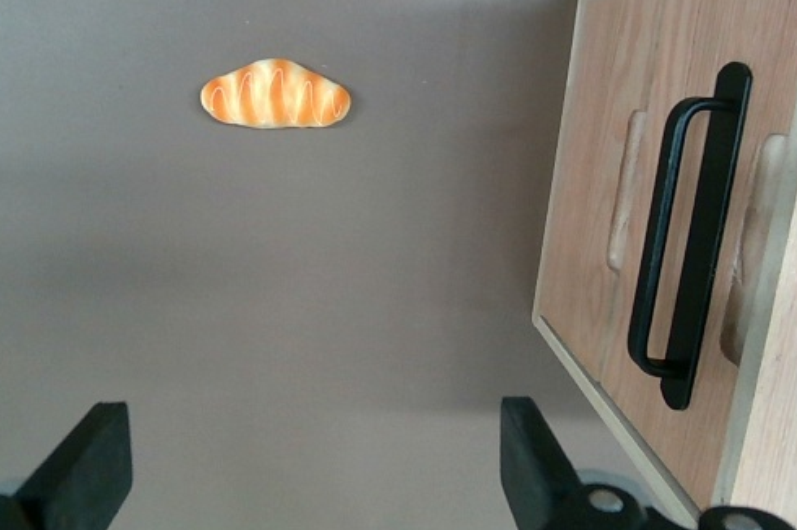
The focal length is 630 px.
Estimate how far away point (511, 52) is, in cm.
60.3
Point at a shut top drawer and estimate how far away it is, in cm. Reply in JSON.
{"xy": [654, 220], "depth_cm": 36.6}
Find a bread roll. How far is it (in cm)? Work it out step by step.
Location: (275, 96)
Opposite edges: (200, 93), (348, 93)
Size in the image = 348 - 200 = 148 px
True size ≈ 13.6 cm
Depth = focal length * true size / size in the image = 630 * 13.6 / 148 = 57.9 cm
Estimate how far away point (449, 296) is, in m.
0.643
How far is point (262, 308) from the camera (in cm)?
64.3
